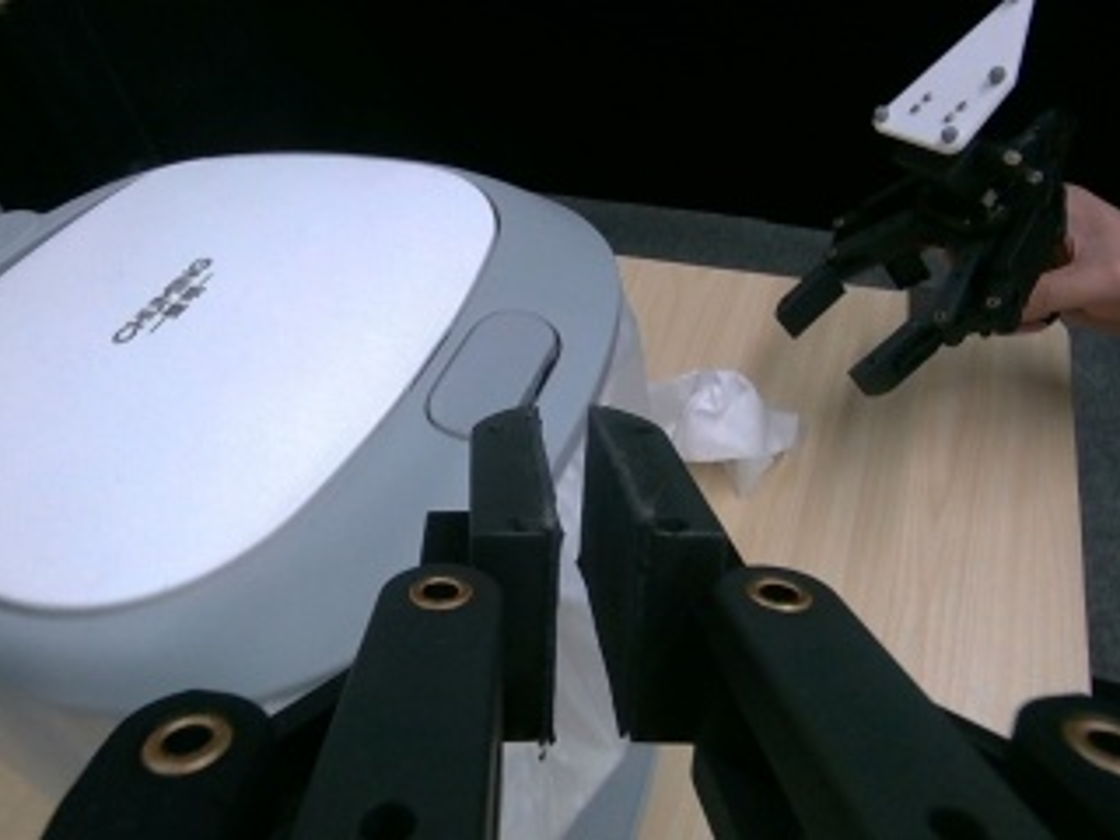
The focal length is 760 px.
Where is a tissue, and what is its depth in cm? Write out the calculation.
Pixel: (726, 428)
Edges: (664, 383), (772, 460)
Size in pixels = √((772 - 664)² + (460 - 383)²) = 133 px
Actual size ≈ 7.6 cm
Depth = focal length × actual size / size in pixels = 760 × 7.6 / 133 = 43.4 cm
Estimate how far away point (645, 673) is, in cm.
7.9
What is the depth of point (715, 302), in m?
0.563
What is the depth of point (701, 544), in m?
0.075
